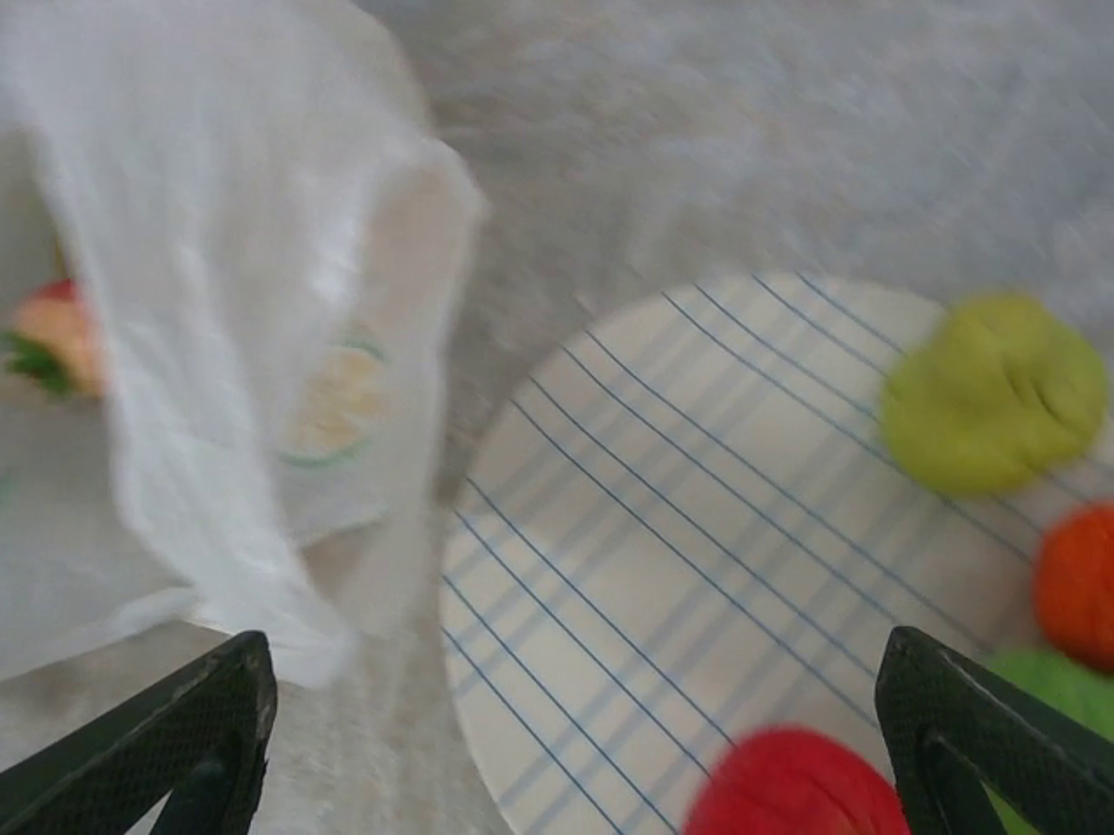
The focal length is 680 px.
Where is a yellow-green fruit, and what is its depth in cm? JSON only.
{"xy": [993, 392], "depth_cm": 19.2}
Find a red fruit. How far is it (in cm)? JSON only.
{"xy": [792, 787], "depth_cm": 16.7}
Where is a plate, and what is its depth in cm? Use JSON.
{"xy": [697, 574], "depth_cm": 24.6}
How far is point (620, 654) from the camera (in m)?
0.236
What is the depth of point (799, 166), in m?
0.337
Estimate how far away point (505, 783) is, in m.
0.219
